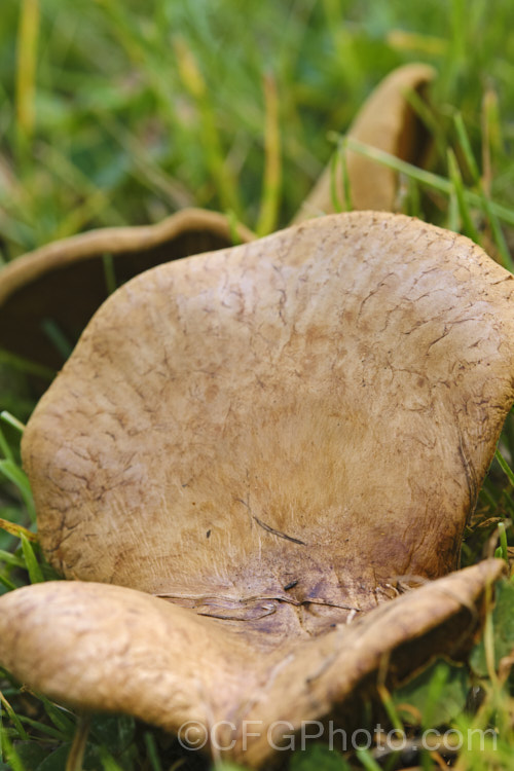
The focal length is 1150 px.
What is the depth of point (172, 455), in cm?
19.6
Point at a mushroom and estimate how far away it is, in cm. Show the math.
Pixel: (381, 134)
Opposite edges: (295, 222), (427, 66)
Size in pixels = sqrt((427 - 295)^2 + (222 - 66)^2) = 204 px
True size ≈ 4.5 cm
Distance from the camera = focal length * true size / size in pixels = 1150 * 4.5 / 204 = 25.4 cm
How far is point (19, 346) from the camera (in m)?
0.268
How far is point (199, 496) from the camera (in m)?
0.193
